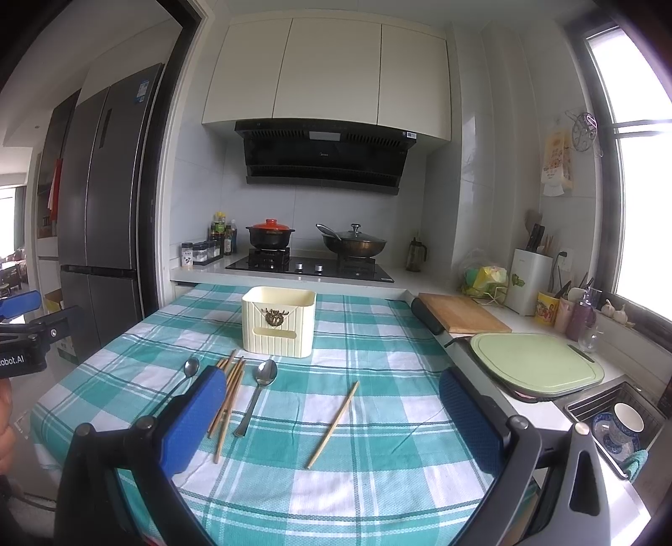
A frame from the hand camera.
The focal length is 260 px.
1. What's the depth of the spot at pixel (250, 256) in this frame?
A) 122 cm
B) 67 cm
A
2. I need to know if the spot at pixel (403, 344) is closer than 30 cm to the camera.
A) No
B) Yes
A
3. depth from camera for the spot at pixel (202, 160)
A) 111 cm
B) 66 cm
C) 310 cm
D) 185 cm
A
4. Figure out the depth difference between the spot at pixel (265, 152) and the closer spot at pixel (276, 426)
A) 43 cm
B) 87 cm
B
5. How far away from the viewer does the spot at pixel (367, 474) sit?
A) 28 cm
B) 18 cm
A
